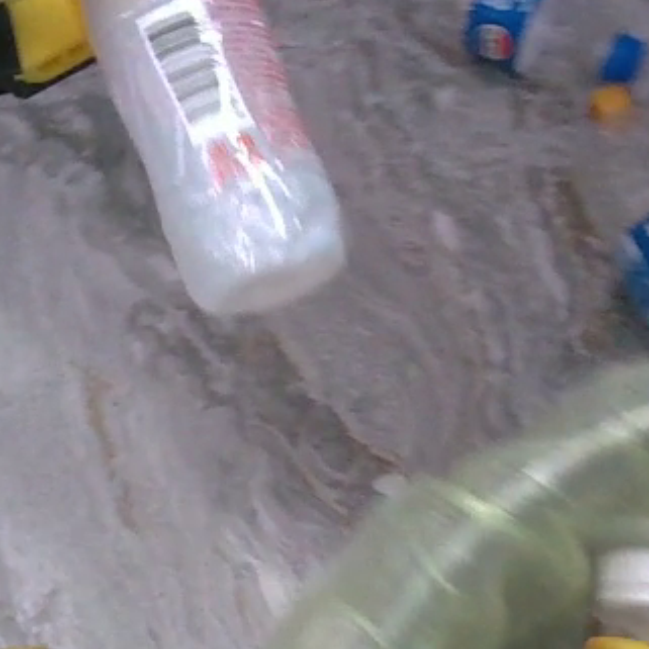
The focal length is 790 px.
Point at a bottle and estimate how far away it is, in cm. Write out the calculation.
Location: (215, 118)
Endpoints: (132, 139), (284, 79)
Apparent size = √((284 - 132)² + (139 - 79)²) = 163 px
Actual size ≈ 5.3 cm
Distance = focal length · actual size / apparent size = 790 · 5.3 / 163 = 25.7 cm
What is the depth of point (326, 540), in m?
0.470
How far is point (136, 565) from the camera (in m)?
0.490
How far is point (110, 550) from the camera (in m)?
0.497
